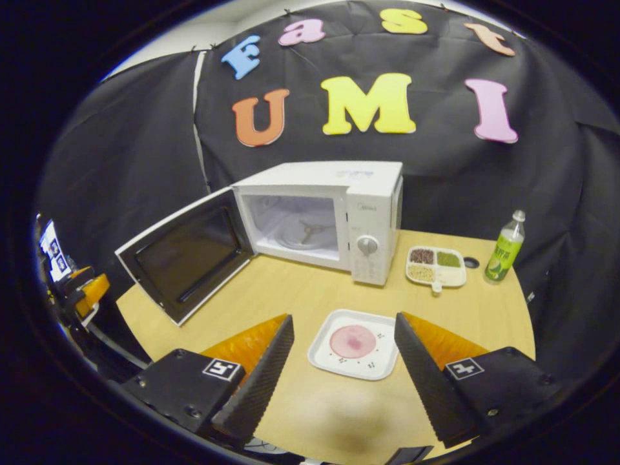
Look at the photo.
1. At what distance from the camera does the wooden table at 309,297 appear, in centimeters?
About 47.8 centimeters
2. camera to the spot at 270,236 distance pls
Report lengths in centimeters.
About 68.6 centimeters
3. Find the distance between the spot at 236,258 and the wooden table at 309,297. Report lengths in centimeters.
About 27.2 centimeters
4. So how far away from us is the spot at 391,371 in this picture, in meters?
About 0.262 meters
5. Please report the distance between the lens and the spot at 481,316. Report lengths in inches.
About 12.4 inches
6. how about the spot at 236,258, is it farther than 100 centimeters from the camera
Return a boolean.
False
